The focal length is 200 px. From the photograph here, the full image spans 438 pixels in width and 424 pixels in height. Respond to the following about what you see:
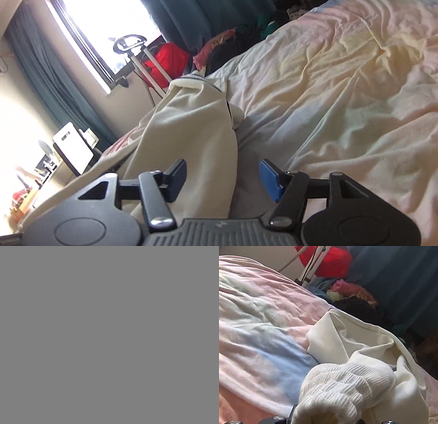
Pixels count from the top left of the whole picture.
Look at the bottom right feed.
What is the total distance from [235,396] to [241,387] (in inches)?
0.62

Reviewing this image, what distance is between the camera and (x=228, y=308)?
1.241 feet

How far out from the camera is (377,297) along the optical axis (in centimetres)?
175.5

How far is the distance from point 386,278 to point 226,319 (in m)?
1.57

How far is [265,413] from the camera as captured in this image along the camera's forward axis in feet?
0.78

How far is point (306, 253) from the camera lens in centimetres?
131.1

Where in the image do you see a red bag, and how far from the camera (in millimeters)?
(337,260), 1341 millimeters

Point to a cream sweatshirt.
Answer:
[366, 340]

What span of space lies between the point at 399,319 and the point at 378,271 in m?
0.51

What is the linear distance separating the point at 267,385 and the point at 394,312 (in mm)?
1719

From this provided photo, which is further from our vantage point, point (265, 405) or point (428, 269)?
point (428, 269)

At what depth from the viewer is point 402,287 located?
67.14 inches

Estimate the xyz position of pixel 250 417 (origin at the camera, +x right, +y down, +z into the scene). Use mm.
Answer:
(-96, 101, 216)

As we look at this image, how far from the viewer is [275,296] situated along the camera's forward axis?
552 mm

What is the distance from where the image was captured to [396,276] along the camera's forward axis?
1.66 m

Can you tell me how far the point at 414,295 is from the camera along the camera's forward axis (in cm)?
171.3

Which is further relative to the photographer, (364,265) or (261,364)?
(364,265)

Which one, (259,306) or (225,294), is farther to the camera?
(259,306)

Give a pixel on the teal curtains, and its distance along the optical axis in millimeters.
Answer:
[431,255], 1551 millimeters

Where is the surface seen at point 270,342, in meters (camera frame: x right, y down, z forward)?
(-0.112, 0.013, 0.375)
